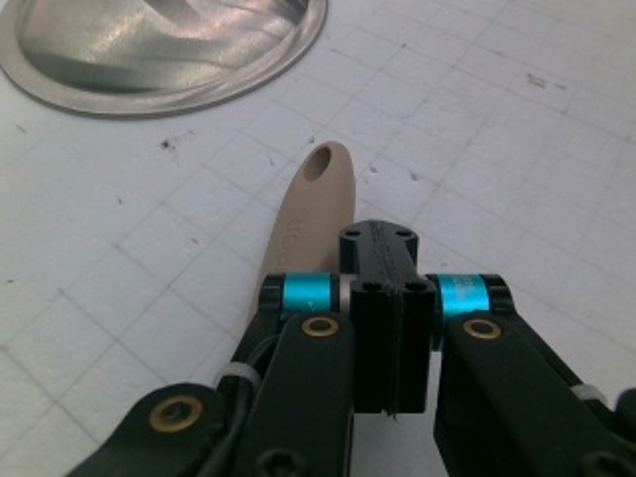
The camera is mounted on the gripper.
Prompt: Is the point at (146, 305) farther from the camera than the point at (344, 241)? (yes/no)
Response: yes

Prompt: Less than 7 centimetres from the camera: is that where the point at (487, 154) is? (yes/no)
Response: no

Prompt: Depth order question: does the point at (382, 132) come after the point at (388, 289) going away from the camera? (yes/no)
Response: yes

